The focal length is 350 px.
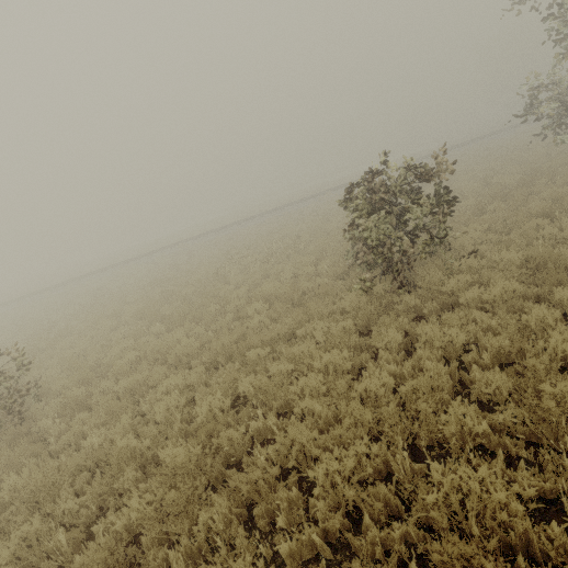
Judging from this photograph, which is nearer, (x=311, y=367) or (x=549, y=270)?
(x=311, y=367)

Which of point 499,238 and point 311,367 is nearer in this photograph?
point 311,367

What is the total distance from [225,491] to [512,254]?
7450 millimetres

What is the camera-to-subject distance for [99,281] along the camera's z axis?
93.5 ft

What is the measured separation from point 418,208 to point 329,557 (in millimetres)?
6776

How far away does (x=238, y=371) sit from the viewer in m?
7.60

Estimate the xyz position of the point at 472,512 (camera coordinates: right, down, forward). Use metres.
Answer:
(1.78, 2.17, 3.45)

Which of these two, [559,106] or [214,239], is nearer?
[559,106]

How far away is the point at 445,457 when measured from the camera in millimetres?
4396

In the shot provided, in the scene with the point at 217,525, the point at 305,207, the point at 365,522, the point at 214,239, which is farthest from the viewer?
the point at 305,207

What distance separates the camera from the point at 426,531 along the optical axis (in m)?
3.68

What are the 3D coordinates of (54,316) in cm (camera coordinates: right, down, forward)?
(-1303, 181, 1935)

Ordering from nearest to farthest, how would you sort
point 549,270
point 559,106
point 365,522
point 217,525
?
point 365,522 < point 217,525 < point 549,270 < point 559,106

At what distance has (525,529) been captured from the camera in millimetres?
3204

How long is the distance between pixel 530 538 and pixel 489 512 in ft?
1.07

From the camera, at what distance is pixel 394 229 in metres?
8.70

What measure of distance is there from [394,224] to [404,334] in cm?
272

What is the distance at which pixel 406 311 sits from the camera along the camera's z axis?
785 cm

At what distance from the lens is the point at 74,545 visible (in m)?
4.51

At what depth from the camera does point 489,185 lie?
16.1m

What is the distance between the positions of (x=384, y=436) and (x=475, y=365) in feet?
5.87

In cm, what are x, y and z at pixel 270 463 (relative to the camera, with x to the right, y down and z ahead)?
(-20, 241, 476)
